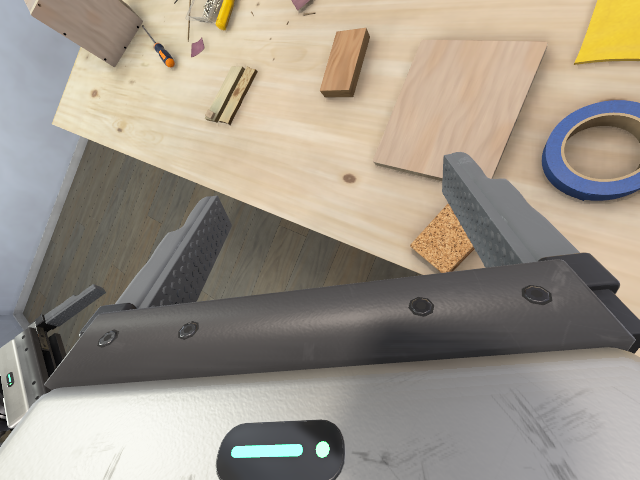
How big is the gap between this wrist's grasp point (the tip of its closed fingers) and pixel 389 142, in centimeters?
36.1

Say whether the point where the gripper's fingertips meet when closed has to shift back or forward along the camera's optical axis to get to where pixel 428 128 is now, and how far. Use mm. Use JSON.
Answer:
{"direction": "forward", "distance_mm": 295}

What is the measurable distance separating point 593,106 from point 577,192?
103 millimetres

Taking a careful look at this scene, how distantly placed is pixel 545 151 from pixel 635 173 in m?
0.086

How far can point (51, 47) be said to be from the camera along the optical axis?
2.514m

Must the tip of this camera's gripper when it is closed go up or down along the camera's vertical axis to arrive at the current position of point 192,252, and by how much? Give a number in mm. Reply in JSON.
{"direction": "down", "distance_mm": 29}

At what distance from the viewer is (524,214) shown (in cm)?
9.2

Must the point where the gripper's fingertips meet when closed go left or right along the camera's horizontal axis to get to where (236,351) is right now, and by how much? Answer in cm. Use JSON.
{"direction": "left", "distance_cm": 2.1}

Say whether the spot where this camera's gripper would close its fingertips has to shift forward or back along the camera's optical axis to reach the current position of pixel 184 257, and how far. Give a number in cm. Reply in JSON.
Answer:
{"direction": "back", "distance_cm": 3.3}

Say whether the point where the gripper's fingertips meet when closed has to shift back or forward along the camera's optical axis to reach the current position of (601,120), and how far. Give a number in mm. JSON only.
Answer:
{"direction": "forward", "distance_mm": 202}

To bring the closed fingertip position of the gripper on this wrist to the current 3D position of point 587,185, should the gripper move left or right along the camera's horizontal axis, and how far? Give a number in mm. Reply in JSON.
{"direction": "right", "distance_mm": 302}

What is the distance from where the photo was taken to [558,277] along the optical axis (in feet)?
0.188

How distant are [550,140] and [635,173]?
0.088 meters

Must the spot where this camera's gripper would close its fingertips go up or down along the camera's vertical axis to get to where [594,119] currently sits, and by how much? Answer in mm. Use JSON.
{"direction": "up", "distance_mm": 118}

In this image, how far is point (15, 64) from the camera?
2.383m

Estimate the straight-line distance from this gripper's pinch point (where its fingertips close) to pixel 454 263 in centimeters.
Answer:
29.7

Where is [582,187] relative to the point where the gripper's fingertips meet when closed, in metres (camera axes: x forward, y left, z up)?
(0.191, -0.297, 0.037)

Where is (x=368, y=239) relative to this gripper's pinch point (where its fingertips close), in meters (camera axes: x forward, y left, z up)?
(0.326, -0.074, -0.023)

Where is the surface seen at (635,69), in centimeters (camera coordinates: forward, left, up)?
(35.7, -37.8, 20.4)

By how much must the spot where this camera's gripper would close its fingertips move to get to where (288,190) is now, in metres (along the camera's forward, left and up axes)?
(0.414, 0.063, 0.070)
